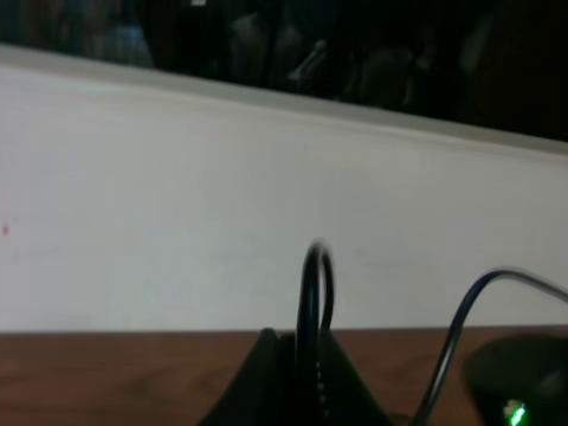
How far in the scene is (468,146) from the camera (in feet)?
1.885

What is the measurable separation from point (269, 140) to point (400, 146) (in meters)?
0.192

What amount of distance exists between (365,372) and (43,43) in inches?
25.72

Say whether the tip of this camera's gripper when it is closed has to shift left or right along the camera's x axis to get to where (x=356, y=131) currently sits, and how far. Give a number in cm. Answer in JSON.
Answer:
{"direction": "right", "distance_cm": 9.8}

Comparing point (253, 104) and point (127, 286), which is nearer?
point (253, 104)

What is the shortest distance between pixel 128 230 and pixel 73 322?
172mm

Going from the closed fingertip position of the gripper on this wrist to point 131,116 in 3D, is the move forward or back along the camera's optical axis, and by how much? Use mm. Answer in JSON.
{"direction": "forward", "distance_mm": 367}

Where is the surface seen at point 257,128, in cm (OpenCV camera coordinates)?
(-3.4, -10.9, 49.8)

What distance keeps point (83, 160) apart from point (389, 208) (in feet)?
1.407

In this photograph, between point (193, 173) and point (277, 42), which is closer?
point (193, 173)

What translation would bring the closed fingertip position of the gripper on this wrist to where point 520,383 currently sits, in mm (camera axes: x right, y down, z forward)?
(115, 52, 91)

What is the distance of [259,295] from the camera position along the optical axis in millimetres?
613

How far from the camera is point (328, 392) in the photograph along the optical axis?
0.063 m

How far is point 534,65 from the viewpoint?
718 mm

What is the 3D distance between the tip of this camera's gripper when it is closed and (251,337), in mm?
566

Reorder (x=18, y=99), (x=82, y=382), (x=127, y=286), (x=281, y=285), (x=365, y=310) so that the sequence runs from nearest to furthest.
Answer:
1. (x=18, y=99)
2. (x=82, y=382)
3. (x=127, y=286)
4. (x=281, y=285)
5. (x=365, y=310)

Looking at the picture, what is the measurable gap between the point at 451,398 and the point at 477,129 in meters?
0.431

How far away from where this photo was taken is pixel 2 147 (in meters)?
0.448

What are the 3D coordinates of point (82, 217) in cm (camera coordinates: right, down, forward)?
(-25.9, 0.5, 50.1)

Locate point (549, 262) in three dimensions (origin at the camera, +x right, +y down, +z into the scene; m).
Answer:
(0.519, 0.096, 0.727)

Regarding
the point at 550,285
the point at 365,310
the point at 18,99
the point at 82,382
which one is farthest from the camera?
the point at 550,285

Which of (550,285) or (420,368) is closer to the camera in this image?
(420,368)

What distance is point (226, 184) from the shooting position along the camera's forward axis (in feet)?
1.711

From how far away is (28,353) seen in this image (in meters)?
0.530

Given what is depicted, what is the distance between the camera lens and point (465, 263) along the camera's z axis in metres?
0.679

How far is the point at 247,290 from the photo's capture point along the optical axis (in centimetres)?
60.4

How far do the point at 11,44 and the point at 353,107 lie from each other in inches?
17.74
